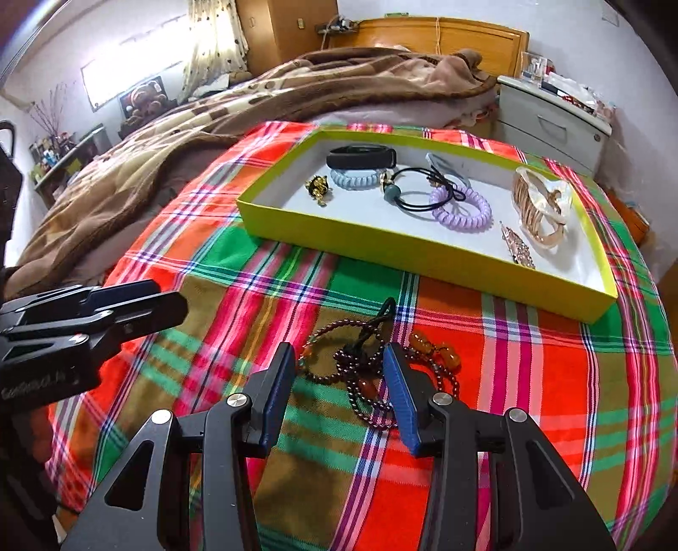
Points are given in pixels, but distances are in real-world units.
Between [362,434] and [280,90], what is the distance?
100.0cm

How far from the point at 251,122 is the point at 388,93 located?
31.2 centimetres

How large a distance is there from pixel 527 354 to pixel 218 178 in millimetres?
336

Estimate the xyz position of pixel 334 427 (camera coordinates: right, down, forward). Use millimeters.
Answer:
(-1, 67, 110)

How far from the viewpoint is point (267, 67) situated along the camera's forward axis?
4.849 feet

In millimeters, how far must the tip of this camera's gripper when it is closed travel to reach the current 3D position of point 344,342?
9

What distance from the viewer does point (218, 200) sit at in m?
0.24

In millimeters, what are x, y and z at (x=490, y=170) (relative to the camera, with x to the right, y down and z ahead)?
(151, -113, 207)

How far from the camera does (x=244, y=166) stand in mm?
276

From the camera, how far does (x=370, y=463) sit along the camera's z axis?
97 millimetres

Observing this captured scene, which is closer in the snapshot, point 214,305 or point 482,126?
point 214,305

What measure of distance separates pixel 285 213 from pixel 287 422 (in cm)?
12.1

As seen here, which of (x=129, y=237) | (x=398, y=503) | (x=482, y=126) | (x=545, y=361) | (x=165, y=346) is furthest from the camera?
(x=482, y=126)

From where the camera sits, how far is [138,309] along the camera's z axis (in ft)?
0.32

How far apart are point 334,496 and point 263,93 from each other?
3.481 ft

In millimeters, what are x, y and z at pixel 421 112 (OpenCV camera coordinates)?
(205, -418, 508)

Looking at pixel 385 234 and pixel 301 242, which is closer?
pixel 385 234

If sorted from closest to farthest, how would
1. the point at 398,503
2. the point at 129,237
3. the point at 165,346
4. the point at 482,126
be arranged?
the point at 398,503, the point at 165,346, the point at 129,237, the point at 482,126

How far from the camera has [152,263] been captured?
7.51 inches

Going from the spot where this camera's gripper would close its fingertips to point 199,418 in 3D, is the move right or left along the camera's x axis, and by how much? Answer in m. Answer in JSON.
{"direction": "left", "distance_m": 0.046}

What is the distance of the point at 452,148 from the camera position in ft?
0.70

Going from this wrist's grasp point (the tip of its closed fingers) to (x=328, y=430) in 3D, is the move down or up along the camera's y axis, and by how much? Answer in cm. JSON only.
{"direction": "down", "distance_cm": 3.2}

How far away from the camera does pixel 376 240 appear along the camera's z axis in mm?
146

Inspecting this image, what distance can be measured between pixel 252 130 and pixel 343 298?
0.36 metres

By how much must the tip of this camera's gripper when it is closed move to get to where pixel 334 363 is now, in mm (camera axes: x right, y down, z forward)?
(-3, 4, 0)

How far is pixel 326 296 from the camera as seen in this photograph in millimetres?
155
